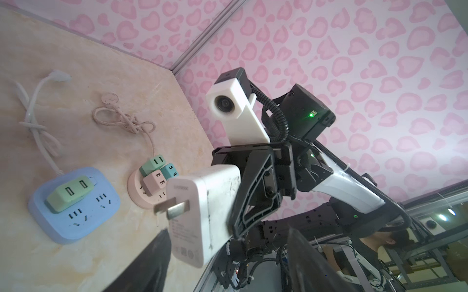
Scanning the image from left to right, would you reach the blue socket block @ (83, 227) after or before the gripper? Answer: before
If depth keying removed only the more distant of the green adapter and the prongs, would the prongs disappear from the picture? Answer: no
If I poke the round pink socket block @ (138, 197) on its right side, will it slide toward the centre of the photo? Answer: no
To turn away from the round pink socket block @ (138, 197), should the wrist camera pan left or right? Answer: right
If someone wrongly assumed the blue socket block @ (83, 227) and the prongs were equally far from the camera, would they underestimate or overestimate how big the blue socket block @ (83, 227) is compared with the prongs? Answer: underestimate
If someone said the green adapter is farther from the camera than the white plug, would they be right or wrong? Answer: right
